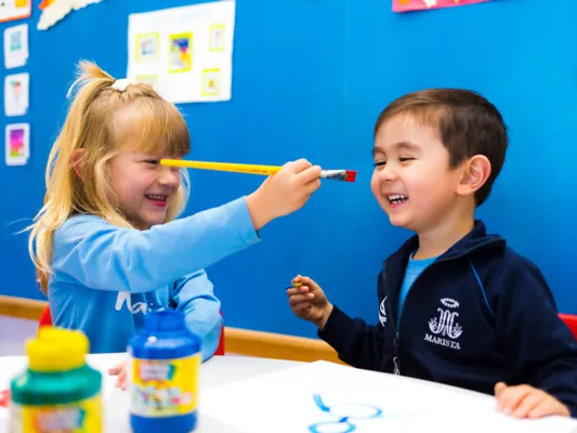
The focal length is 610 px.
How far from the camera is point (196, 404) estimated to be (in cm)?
52

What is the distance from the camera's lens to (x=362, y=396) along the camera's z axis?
2.08 feet

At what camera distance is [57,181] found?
1.03 m

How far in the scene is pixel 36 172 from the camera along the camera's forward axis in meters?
1.79

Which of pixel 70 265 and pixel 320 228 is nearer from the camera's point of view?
pixel 70 265

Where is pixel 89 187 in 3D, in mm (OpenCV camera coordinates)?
(-327, -47, 1010)

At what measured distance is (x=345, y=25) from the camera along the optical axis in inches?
49.8

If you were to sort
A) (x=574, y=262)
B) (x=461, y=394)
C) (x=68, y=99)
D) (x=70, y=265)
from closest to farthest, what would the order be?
(x=461, y=394) → (x=70, y=265) → (x=574, y=262) → (x=68, y=99)

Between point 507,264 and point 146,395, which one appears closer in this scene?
point 146,395

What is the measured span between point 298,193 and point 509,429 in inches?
13.6

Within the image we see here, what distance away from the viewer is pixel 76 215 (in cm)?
97

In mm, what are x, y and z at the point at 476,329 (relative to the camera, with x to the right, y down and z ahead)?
(279, 167, 900)

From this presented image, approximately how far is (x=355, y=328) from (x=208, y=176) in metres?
0.60

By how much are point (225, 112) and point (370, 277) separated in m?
0.53

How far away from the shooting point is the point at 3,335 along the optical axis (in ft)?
6.05

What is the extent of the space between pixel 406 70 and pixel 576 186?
385mm

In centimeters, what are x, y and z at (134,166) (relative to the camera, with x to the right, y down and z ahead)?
(-26, -8, 102)

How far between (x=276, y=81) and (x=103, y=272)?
2.31 feet

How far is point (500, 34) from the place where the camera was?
43.4 inches

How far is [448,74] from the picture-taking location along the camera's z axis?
1156mm

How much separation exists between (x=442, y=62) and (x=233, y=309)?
29.3 inches

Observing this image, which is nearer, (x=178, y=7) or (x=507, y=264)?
(x=507, y=264)

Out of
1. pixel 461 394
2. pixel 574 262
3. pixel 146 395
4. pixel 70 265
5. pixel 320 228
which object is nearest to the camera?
pixel 146 395
